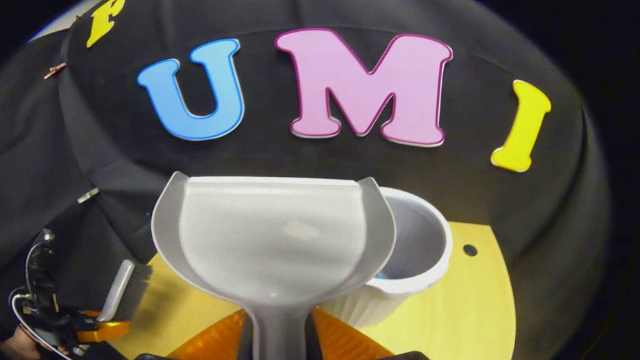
* **the spot at pixel (455,137) camera range:** 449 millimeters
* **distant one of the spot at pixel (129,71), the spot at pixel (200,342):** the spot at pixel (129,71)
* **estimated depth of the spot at pixel (281,198):** 181 millimeters
* **distance camera to the spot at pixel (279,221):** 169 millimeters
* **the spot at pixel (275,126) distance from lens:** 505 millimeters
* **camera depth of the spot at pixel (103,123):** 481 millimeters
